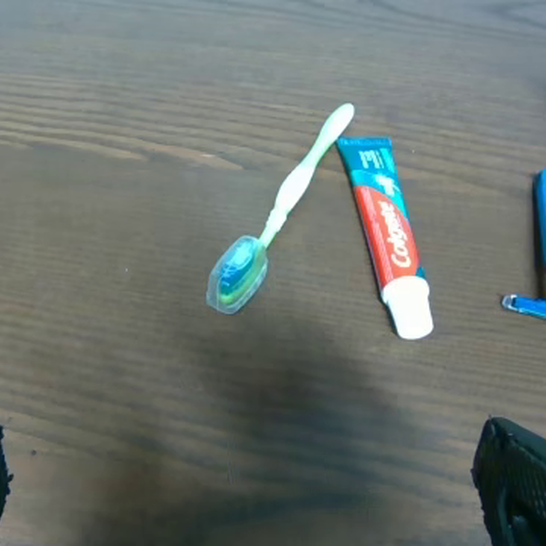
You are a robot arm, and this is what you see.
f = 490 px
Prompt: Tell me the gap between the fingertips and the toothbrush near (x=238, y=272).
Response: 5.6 inches

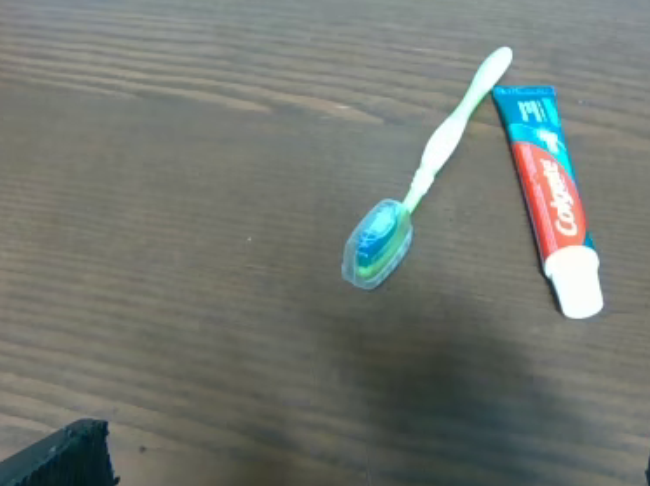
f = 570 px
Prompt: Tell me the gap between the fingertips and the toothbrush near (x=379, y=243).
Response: 5.6 inches

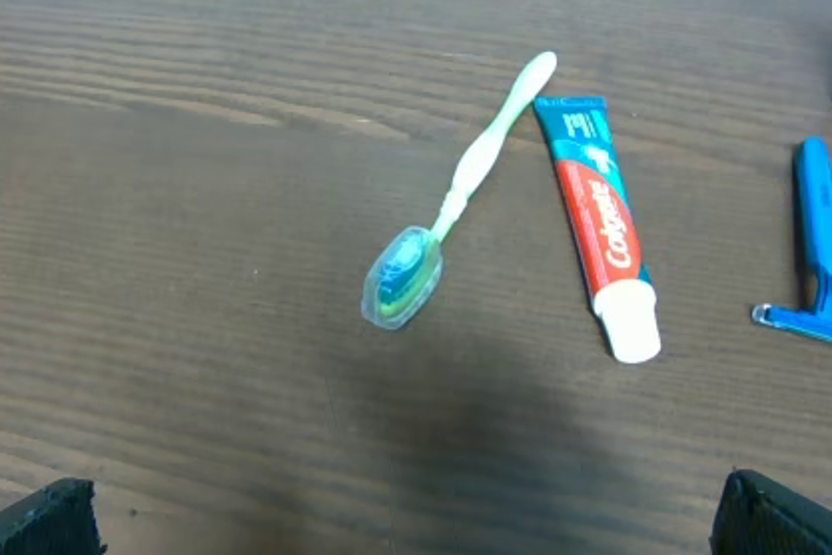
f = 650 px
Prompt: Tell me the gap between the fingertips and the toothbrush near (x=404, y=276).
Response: 5.6 inches

